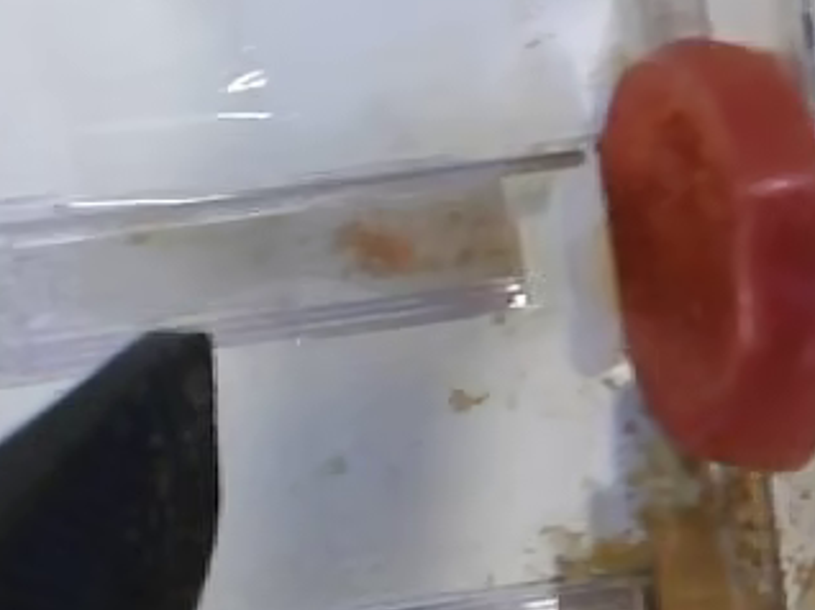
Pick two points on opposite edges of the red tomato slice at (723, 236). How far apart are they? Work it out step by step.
Actual size ≈ 8.2 cm
Endpoints: (697, 40), (754, 469)
Size in pixels = √((754 − 697)² + (469 − 40)²) = 433 px
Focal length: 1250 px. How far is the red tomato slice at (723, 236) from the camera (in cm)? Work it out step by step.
Distance from the camera = focal length × actual size / size in pixels = 1250 × 8.2 / 433 = 23.7 cm
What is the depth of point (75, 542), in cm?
8.9
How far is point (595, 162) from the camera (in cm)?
28.2
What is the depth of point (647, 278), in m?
0.258
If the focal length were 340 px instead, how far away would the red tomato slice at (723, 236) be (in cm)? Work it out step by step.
Distance from the camera = focal length × actual size / size in pixels = 340 × 8.2 / 433 = 6.4 cm
